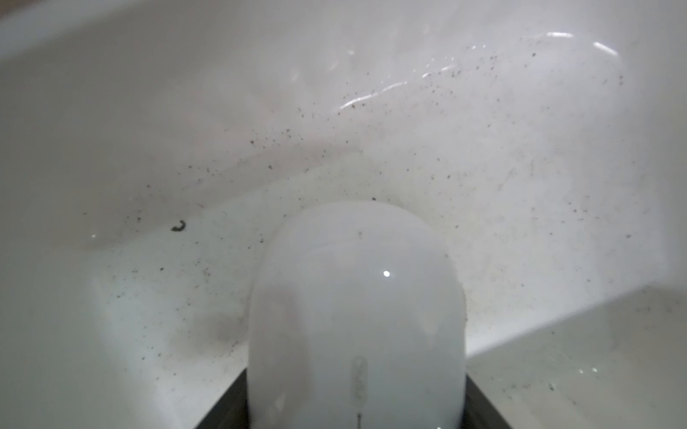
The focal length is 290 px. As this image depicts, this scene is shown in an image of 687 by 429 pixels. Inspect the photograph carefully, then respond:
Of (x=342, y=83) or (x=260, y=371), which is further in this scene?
(x=342, y=83)

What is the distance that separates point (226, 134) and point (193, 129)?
0.037 ft

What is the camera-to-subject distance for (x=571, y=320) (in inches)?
4.45

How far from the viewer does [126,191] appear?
0.356 ft

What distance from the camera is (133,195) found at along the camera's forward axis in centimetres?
10.8

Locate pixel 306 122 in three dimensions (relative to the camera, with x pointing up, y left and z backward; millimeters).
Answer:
(30, 13, -103)

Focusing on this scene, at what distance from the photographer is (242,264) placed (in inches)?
4.35

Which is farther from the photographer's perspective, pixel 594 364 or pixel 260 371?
pixel 594 364

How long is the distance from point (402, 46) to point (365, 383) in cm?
9.9

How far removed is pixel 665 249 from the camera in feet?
0.36

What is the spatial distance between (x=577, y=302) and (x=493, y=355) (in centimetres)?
3.9

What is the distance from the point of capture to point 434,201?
0.11 meters

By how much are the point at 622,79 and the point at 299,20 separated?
117 mm

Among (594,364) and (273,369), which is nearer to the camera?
(273,369)

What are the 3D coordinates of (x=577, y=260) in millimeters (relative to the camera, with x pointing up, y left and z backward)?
(-17, -92, -110)

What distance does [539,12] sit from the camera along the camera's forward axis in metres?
0.10

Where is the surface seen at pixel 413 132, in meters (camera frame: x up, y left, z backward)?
(0.028, -0.025, -0.103)

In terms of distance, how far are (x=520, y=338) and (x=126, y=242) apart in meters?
0.16

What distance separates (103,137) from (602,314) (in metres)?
0.20

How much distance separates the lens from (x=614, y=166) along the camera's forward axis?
105 millimetres

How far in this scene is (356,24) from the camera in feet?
0.32
